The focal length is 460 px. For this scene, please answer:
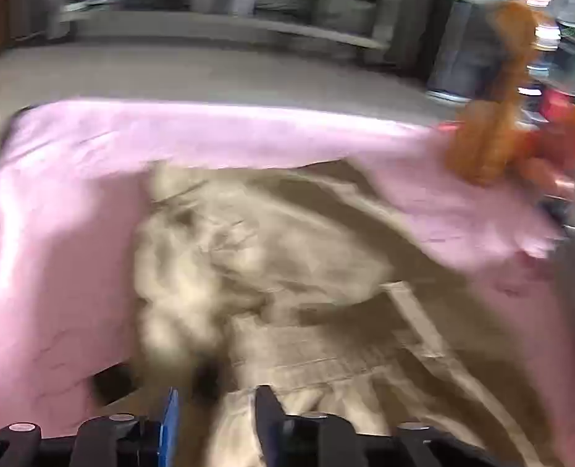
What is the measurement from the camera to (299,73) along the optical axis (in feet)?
6.887

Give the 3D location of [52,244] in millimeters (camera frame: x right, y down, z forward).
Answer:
(-187, 6, 334)

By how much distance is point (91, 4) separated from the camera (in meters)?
1.927

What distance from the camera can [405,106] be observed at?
81.66 inches

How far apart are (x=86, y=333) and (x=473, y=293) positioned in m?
0.288

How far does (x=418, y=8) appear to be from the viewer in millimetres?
2253

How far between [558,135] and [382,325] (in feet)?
1.651

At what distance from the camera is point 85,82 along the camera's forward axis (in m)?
1.595

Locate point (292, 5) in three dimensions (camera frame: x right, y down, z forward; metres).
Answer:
(0.063, -1.236, 2.282)

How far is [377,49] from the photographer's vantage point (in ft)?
7.778

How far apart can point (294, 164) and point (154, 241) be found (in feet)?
0.738

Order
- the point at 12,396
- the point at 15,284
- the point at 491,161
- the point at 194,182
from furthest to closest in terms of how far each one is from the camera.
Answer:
the point at 491,161
the point at 194,182
the point at 15,284
the point at 12,396

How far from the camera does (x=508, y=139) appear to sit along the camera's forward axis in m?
0.563

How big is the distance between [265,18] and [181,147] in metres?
1.902

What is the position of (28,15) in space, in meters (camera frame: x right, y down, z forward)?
(-1.185, -1.105, 1.784)

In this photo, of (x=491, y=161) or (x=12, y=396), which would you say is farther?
(x=491, y=161)

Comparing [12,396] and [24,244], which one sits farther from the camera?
[24,244]

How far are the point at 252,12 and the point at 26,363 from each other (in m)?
2.310

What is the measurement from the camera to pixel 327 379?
0.276 m

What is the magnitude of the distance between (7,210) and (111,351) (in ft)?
0.616

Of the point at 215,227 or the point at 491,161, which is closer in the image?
the point at 215,227

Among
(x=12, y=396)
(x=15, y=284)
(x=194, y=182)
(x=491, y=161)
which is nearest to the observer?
(x=12, y=396)

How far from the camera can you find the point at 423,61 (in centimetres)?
234.6
